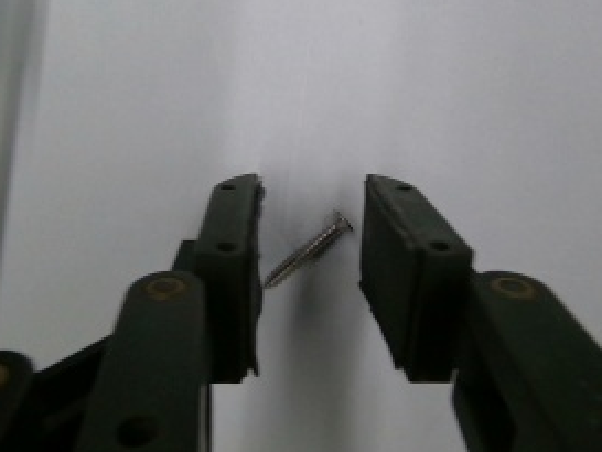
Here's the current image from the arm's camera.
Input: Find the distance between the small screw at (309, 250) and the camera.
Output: 0.113 meters
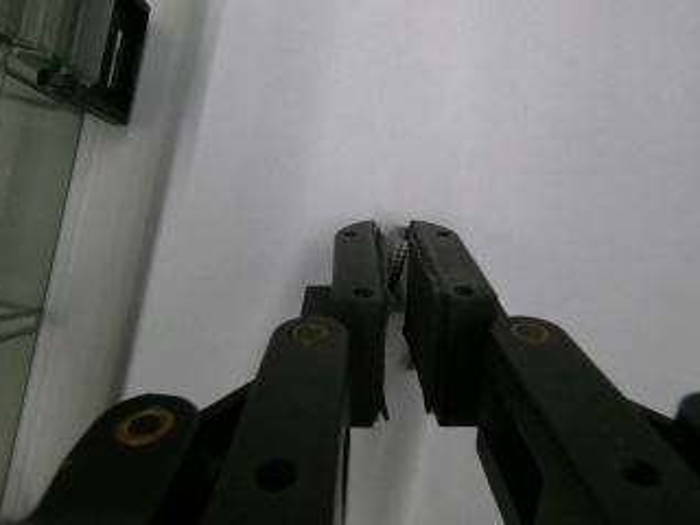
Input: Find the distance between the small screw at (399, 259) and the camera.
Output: 0.105 meters
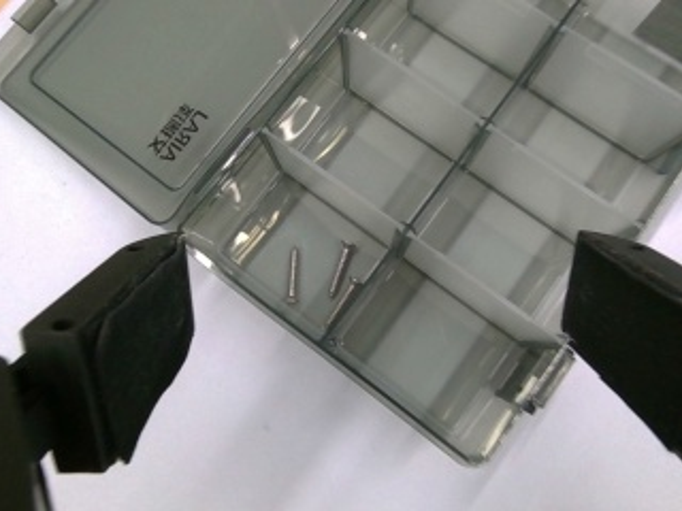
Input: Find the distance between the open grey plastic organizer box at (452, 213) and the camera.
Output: 0.199 meters
